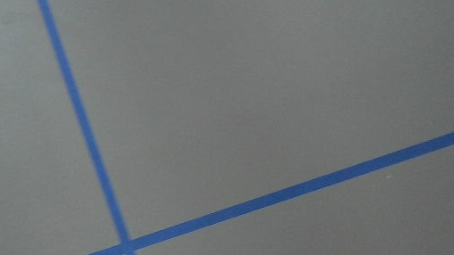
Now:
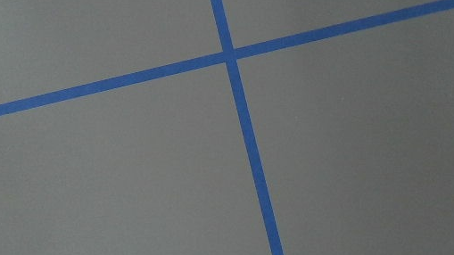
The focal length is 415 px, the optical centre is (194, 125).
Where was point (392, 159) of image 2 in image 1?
out of view
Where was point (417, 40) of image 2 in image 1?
[293, 222]
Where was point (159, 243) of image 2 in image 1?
out of view
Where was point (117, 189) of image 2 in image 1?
out of view
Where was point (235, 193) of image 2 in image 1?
out of view
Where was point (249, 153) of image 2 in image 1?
out of view
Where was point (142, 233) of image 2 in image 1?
out of view
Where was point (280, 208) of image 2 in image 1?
out of view
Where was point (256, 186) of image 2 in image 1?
out of view
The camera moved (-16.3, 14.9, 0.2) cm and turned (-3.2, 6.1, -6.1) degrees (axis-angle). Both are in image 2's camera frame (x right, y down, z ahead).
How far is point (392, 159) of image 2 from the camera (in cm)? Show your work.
Match in image 1: out of view, so can't triangulate
Depth ≈ 37.3 cm
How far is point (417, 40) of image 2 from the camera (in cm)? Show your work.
Match in image 1: (293, 222)
Lens distortion: small
Without the rotation = (293, 222) rotated by (3.2, -6.1, 6.1) degrees = (237, 204)
Parallax in x = 237 − 417 = -180 px
Pixels from centre = 237 − 194 = 43 px
Depth = (focal length × move right − pixels from centre × move ahead) / parallax = (415 × (-16.3) − 43 × 0.2) / (-180) = (-6764.5 − 8.6) / (-180) = -6773.1 / (-180) = 37.6 cm
